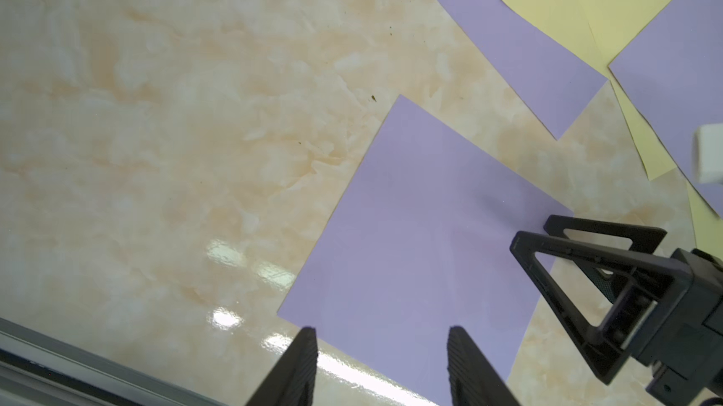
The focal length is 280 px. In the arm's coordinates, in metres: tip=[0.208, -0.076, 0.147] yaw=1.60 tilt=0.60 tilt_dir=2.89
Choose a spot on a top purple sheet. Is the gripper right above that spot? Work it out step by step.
Top purple sheet: pixel (697, 72)
Spot straight below the gripper: (353, 269)
Error right in the image ≈ 0.375 m
Error up in the image ≈ 0.184 m
Image right, in the arm's axes = (cos(yaw), sin(yaw)) = (cos(1.60), sin(1.60)) = (-0.029, 1.000)
Image up, in the arm's axes = (-sin(yaw), cos(yaw)) = (-1.000, -0.029)
Move = error right · image right + error up · image up = 0.375 · (-0.029, 1.000) + 0.184 · (-1.000, -0.029) = (-0.195, 0.370) m
Goal = tip + move = (0.208, -0.076) + (-0.195, 0.370) = (0.013, 0.294) m
Length of the move = √((-0.195)² + 0.370²) = 0.418 m
Lined up (within 0.02 m)? 0.418 ≥ 0.02, so no
